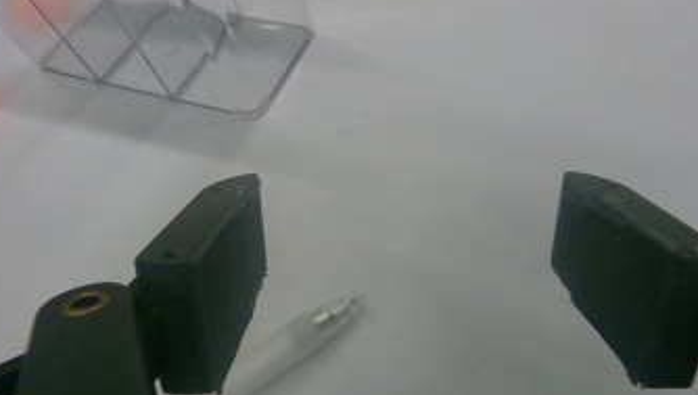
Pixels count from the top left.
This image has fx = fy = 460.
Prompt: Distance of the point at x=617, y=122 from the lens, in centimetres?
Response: 16.6

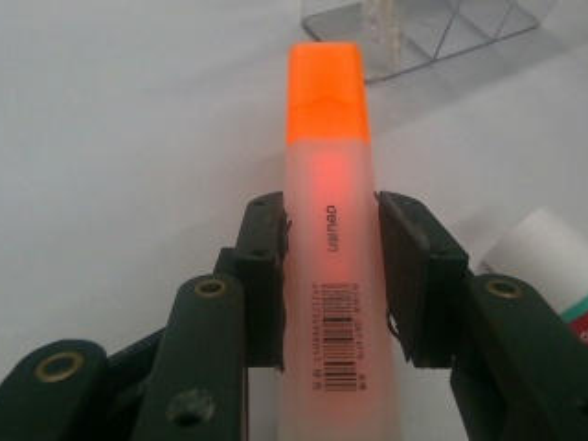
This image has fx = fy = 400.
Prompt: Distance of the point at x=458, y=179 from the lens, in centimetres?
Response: 15.8

